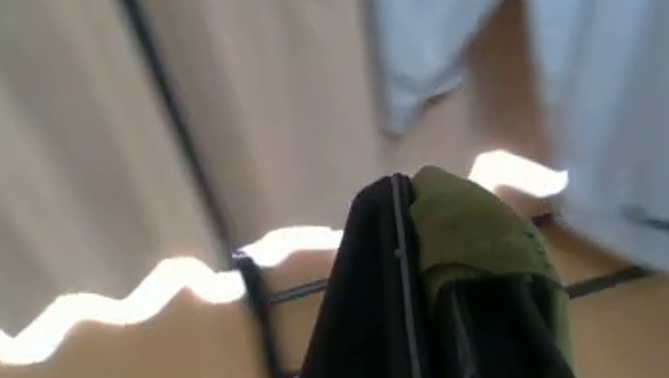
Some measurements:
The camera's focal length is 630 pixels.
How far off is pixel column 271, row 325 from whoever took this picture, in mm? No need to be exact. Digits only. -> 1058
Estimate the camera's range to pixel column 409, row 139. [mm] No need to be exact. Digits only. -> 1063
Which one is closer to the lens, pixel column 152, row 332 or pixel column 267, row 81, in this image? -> pixel column 267, row 81
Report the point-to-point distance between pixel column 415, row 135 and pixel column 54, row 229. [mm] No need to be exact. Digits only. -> 597
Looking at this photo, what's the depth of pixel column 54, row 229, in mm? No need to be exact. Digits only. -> 1002
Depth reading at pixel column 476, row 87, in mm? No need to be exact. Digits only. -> 1000
